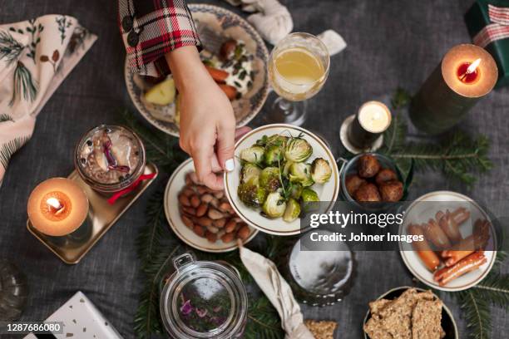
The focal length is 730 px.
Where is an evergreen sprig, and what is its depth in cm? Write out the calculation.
Location: (433, 152)
Opposite edges: (387, 130), (490, 169)
Span in the image = sqrt((490 - 387)^2 + (169 - 130)^2) = 110 px
Physical span ≈ 20.1 cm
Depth = focal length * physical span / span in the image = 730 * 20.1 / 110 = 133.4 cm
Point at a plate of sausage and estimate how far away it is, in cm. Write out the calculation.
Location: (448, 241)
Opposite edges: (422, 195), (473, 285)
Span in the image = sqrt((473 - 422)^2 + (285 - 195)^2) = 103 px
Physical span ≈ 17.9 cm
Depth = focal length * physical span / span in the image = 730 * 17.9 / 103 = 126.9 cm
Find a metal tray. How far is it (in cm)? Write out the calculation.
Location: (93, 220)
Opposite edges: (53, 252), (156, 167)
Span in the image = sqrt((156 - 53)^2 + (252 - 167)^2) = 134 px
Physical span ≈ 23.4 cm
Depth = focal length * physical span / span in the image = 730 * 23.4 / 134 = 127.5 cm
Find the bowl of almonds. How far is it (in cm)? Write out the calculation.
Location: (202, 213)
Opposite edges: (169, 180), (236, 248)
Span in the image = sqrt((236 - 169)^2 + (248 - 180)^2) = 95 px
Physical span ≈ 16.4 cm
Depth = focal length * physical span / span in the image = 730 * 16.4 / 95 = 126.0 cm
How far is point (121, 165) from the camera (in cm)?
123.7
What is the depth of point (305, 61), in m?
1.28
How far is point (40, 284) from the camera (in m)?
1.27
